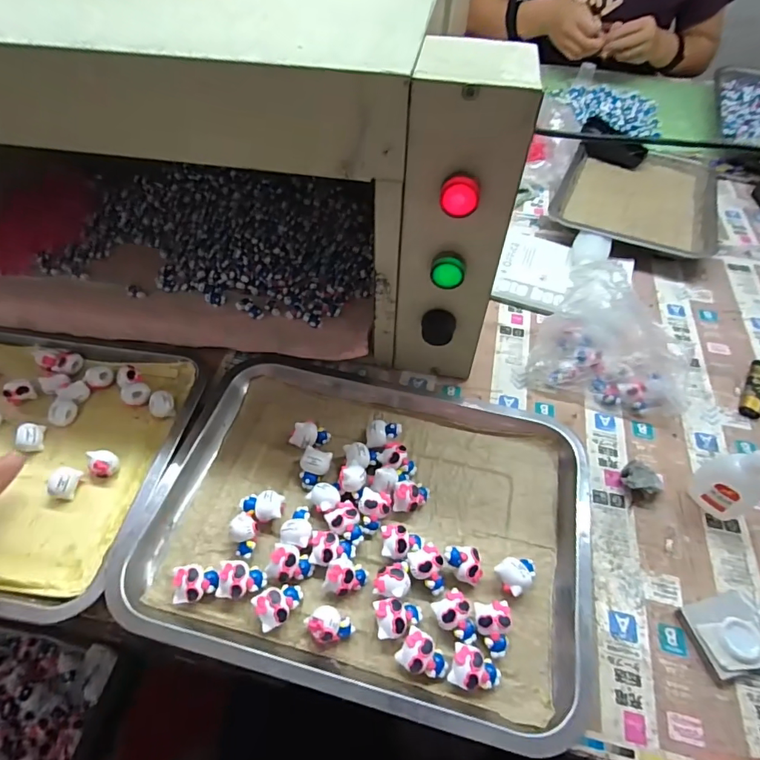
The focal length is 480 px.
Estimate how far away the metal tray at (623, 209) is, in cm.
71.2
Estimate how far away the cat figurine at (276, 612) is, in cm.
35.1
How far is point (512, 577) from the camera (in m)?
0.366
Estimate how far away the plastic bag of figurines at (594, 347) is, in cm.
50.0
